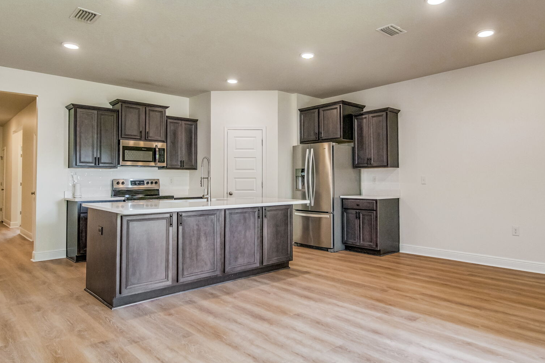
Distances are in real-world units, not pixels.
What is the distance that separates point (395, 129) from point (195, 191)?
3661 millimetres

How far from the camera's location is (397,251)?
554cm

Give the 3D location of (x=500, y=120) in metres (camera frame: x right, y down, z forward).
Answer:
(2.88, -0.78, 4.44)

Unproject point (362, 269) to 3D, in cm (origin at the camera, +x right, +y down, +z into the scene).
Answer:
(112, 109, 444)

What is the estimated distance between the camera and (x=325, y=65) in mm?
4913

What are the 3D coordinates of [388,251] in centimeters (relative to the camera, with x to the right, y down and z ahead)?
(175, 106, 537)

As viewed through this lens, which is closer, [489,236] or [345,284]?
[345,284]

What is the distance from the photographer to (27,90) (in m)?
5.51

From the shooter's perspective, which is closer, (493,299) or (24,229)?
(493,299)

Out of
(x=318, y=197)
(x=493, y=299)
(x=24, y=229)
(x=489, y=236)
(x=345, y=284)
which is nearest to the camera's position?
(x=493, y=299)

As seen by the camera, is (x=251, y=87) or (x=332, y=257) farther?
(x=251, y=87)

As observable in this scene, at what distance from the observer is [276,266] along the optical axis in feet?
14.6

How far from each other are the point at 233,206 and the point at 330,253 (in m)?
2.30

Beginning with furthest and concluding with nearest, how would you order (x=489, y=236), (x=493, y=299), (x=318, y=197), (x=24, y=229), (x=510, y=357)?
(x=24, y=229) → (x=318, y=197) → (x=489, y=236) → (x=493, y=299) → (x=510, y=357)

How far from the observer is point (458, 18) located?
3.37 m

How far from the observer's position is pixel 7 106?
25.3 ft

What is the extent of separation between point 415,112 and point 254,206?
296cm

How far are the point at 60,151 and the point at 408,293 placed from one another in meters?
5.17

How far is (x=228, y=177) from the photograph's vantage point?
637 centimetres

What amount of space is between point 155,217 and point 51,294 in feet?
4.36

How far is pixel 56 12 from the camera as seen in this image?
141 inches

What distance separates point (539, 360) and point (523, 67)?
142 inches

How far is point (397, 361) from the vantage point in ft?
6.92
